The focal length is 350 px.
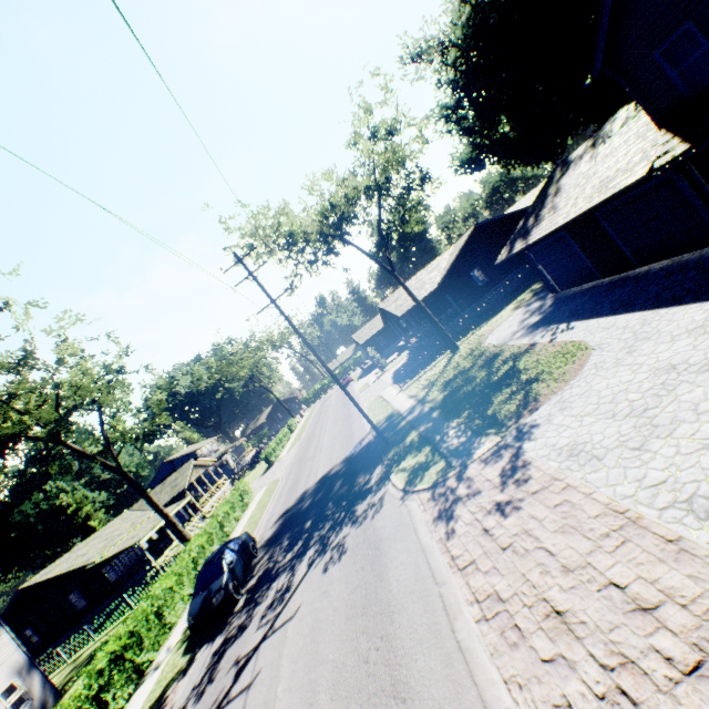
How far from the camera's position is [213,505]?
160ft

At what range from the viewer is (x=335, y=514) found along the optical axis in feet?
48.2

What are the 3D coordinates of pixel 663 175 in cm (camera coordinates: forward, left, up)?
(1177, -1024, 594)

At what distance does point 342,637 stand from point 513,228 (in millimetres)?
34428

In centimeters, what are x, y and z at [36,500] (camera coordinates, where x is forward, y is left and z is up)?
(5903, 5304, -2426)

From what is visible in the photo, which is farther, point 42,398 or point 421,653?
point 42,398

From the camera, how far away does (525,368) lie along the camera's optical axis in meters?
14.0

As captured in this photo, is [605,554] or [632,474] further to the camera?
[632,474]

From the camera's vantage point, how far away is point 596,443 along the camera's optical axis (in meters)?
7.70

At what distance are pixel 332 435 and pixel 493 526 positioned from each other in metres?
24.1

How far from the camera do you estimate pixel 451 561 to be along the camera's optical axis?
300 inches

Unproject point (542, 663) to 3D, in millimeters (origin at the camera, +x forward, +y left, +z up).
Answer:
(4746, -2514, -4131)

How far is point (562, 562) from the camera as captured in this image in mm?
5801

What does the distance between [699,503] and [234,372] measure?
7113cm

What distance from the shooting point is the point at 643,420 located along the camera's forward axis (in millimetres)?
7352

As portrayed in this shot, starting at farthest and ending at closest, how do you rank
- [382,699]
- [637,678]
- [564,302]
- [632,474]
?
1. [564,302]
2. [632,474]
3. [382,699]
4. [637,678]

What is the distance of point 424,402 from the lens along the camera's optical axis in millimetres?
19578

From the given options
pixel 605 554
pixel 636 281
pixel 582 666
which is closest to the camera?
pixel 582 666

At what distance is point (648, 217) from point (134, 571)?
45.2m

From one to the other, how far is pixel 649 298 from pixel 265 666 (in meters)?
15.9

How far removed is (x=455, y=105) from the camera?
120ft

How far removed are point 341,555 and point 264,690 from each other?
3733mm
